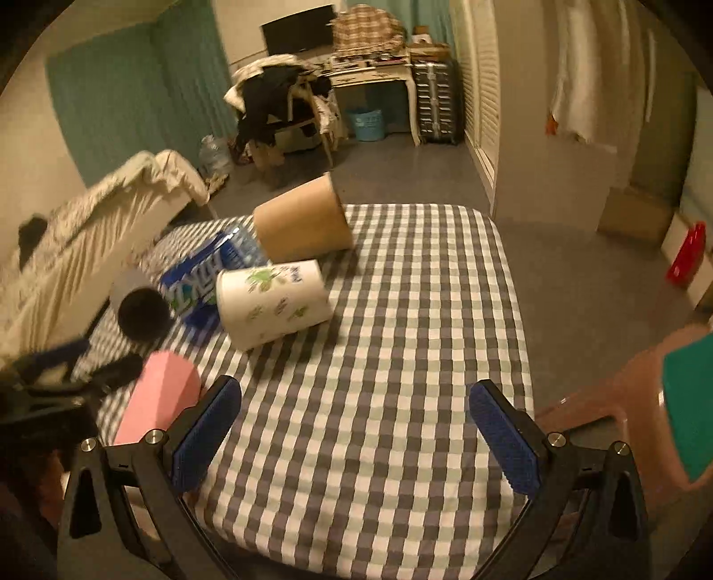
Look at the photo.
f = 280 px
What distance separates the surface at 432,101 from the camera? around 5.3 ft
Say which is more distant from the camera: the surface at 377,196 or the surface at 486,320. the surface at 377,196
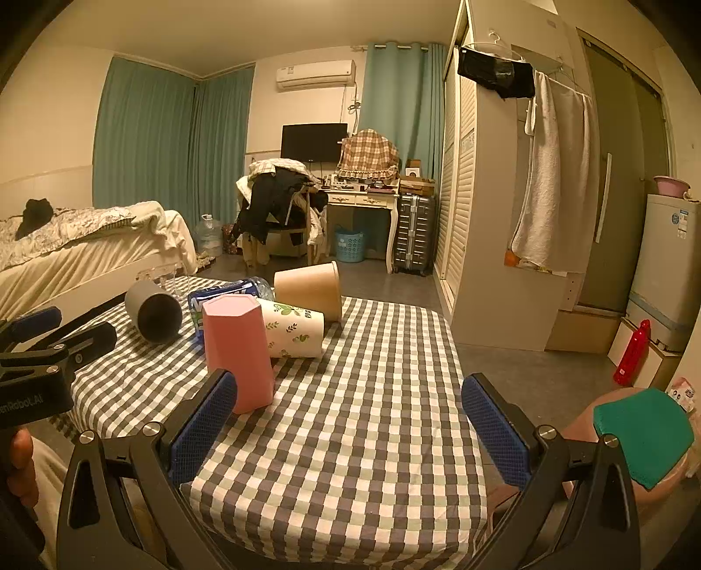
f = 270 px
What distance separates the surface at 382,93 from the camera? around 7.2 ft
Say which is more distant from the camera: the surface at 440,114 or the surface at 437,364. the surface at 440,114
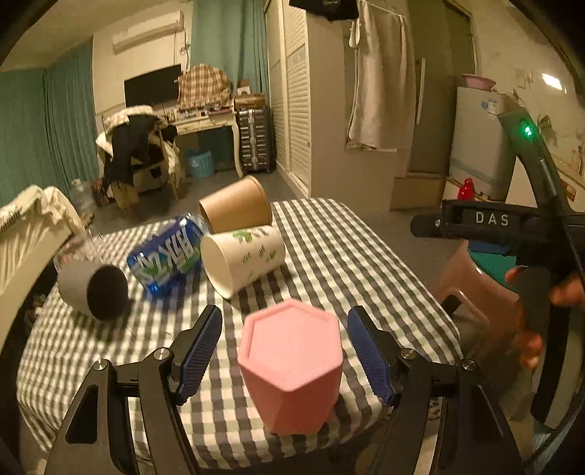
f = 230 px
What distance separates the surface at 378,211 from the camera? around 5.0 ft
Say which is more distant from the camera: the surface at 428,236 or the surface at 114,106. the surface at 114,106
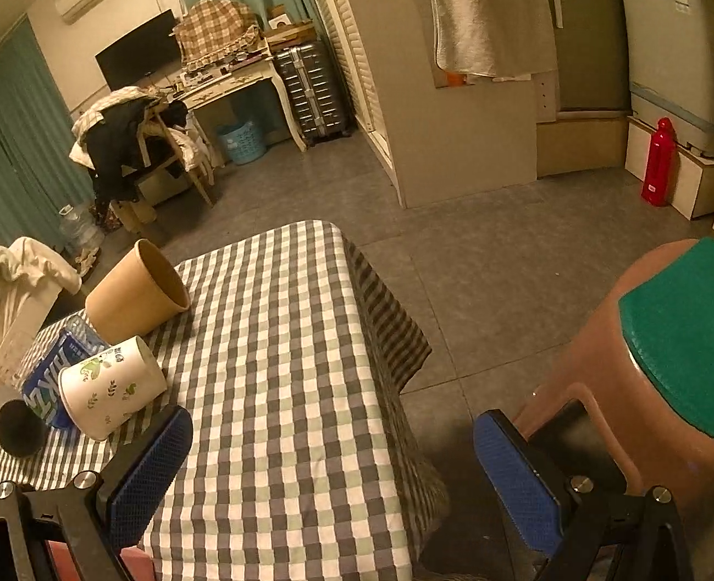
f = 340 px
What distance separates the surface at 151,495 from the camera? around 0.2 ft
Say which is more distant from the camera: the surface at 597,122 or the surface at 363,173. the surface at 363,173
